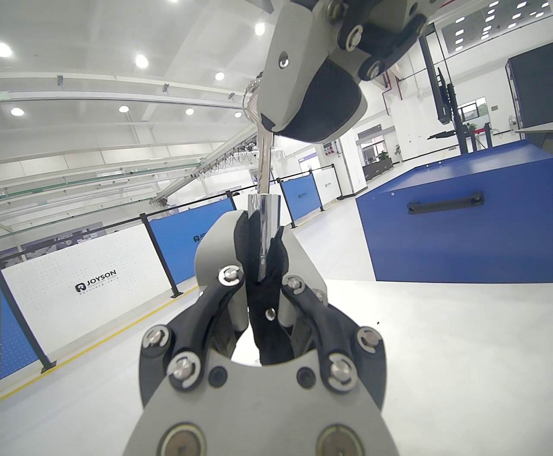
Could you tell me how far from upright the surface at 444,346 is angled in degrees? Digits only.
90
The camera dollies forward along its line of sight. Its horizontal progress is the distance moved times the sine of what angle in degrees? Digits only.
81
